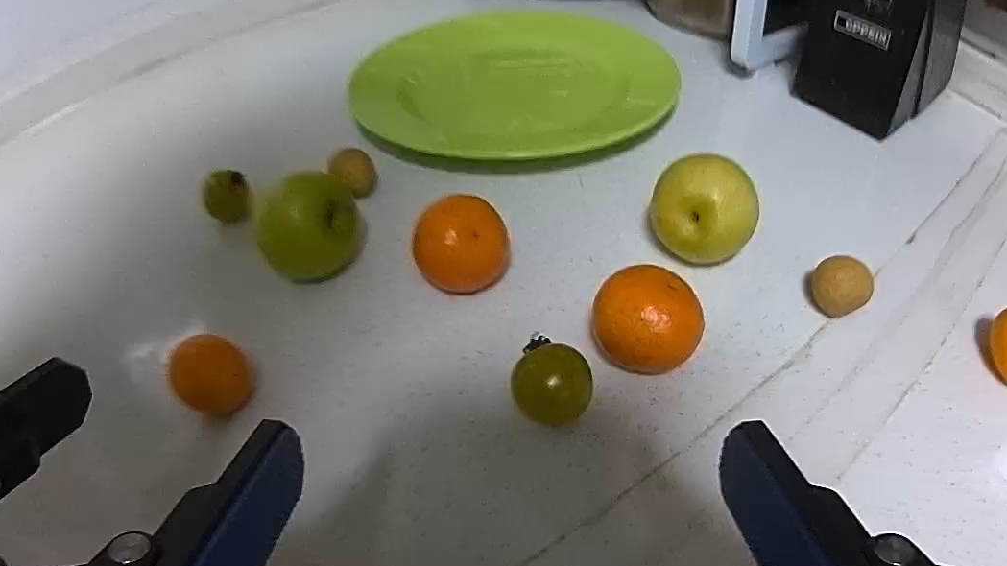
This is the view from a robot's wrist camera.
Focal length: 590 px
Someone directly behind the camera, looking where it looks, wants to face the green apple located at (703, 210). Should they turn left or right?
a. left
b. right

b

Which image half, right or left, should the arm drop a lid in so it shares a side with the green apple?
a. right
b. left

a

